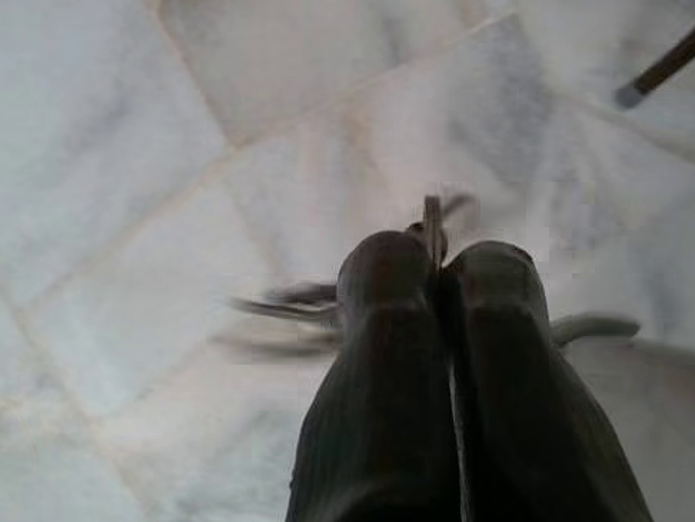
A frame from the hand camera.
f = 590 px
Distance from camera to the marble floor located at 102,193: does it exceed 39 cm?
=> Yes.
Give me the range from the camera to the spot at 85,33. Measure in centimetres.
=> 63.2 cm.
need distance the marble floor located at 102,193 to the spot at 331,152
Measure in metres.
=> 0.250 m.
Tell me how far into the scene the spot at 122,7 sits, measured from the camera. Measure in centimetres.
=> 62.8 cm.
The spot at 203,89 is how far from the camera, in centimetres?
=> 62.6 cm.
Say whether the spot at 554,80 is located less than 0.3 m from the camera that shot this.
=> No.
